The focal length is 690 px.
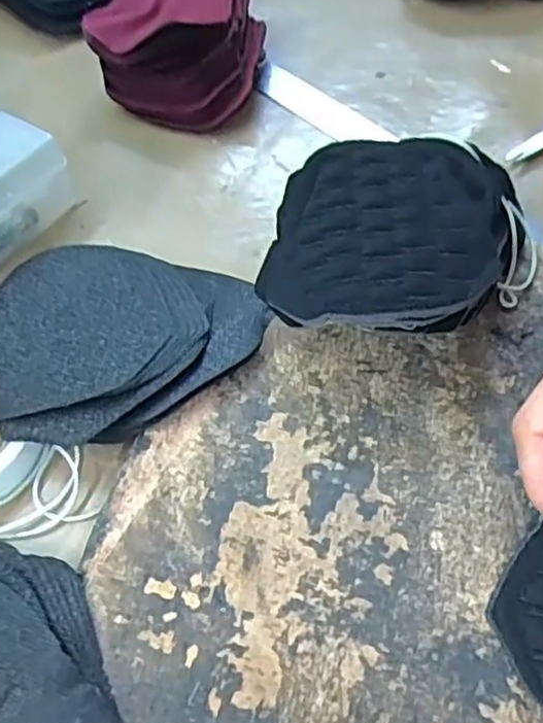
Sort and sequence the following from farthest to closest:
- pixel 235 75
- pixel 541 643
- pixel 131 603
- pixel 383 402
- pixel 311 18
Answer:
pixel 311 18, pixel 235 75, pixel 383 402, pixel 131 603, pixel 541 643

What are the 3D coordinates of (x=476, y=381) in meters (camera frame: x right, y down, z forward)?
(0.090, 0.009, 0.296)

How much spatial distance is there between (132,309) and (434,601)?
6.96 inches

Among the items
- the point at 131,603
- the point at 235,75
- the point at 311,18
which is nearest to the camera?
the point at 131,603

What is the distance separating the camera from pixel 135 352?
0.293m

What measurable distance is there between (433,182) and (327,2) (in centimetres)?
25.9

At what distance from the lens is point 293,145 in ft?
1.366

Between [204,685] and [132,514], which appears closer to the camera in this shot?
[204,685]

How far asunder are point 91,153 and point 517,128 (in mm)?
255

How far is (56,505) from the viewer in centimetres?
28.7

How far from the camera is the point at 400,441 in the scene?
0.920ft

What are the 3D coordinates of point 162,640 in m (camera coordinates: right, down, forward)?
(-0.038, 0.098, 0.239)

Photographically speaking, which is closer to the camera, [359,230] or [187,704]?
[187,704]

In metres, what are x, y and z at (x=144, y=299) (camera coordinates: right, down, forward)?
(-0.056, -0.027, 0.315)

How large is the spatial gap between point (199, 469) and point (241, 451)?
18mm

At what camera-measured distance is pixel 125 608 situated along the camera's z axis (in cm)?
24.7

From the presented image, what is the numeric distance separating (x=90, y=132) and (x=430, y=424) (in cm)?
27.4

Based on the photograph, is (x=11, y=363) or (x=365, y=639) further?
(x=11, y=363)

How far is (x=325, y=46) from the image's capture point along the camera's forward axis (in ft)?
1.559

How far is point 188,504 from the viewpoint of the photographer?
0.884 ft

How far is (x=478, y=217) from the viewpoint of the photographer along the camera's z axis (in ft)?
0.992

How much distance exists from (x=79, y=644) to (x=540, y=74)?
16.83 inches

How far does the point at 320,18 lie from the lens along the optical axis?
0.494 metres
